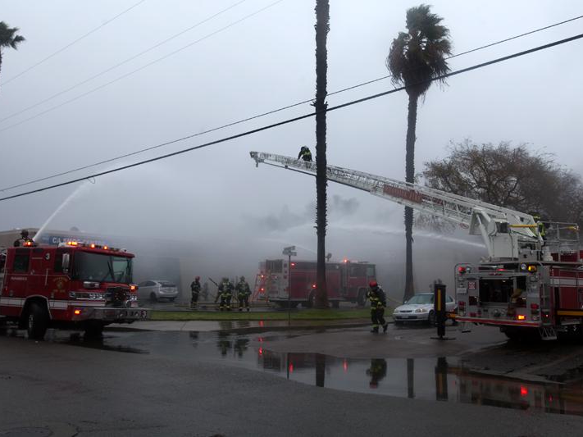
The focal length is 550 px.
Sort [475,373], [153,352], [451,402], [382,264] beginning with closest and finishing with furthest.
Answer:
[451,402] < [475,373] < [153,352] < [382,264]

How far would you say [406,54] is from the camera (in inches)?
963

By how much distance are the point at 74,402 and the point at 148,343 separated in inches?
260

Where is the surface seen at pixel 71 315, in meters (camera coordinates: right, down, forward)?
(-5.30, 2.33, 13.28)

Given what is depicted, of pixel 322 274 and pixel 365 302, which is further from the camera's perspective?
pixel 365 302

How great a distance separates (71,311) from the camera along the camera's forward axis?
1329cm

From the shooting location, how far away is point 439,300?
14.2 meters

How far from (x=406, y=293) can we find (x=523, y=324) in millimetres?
13111

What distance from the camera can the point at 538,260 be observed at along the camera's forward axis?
12.9 meters

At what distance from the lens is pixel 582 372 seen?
32.8ft

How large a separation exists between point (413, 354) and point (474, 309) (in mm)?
2323

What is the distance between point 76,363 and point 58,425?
4.53 m

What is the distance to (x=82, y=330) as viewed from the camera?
16603 millimetres

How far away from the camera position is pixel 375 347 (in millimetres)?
13173

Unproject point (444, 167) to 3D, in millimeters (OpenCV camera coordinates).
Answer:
(8576, -2857, 30718)

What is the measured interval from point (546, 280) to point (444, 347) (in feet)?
9.28

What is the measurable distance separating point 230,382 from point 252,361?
2.33m

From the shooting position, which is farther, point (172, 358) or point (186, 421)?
point (172, 358)

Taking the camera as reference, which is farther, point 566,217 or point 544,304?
point 566,217

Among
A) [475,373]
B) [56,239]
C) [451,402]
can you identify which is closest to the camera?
[451,402]

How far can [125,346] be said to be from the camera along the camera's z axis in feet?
43.0

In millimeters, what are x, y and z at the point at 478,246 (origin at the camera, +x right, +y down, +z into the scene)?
(11237, 1676, 32813)

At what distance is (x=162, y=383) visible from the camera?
8.50 m
